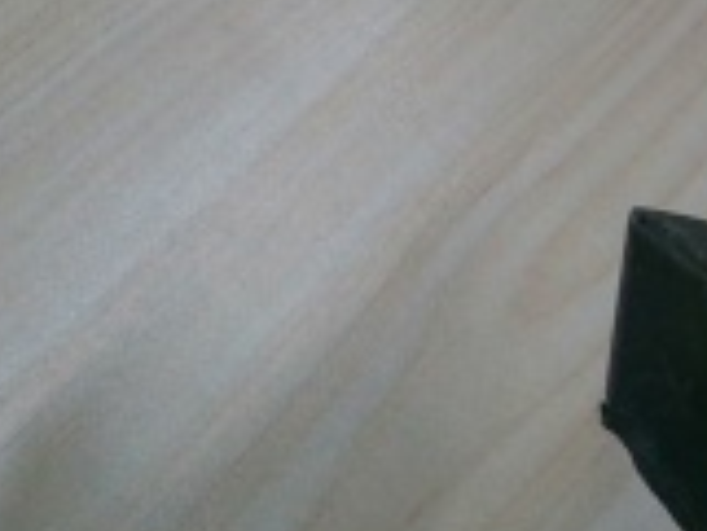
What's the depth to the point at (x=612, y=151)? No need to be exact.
15 centimeters
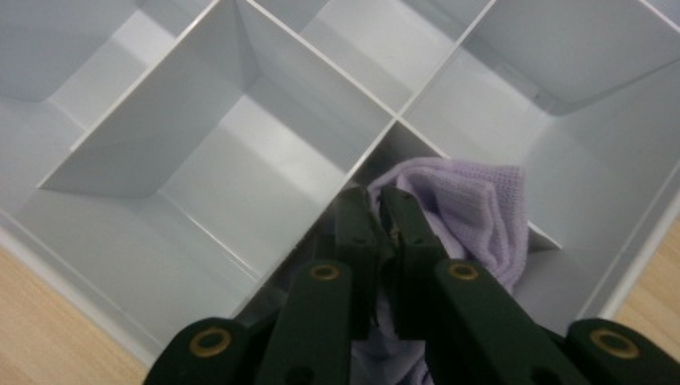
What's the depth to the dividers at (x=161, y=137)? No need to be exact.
12 centimeters
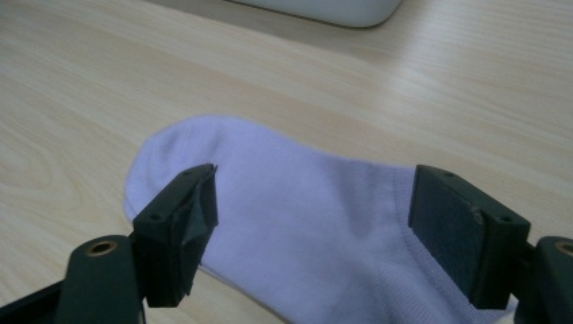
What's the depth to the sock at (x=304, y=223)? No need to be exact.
15 centimeters
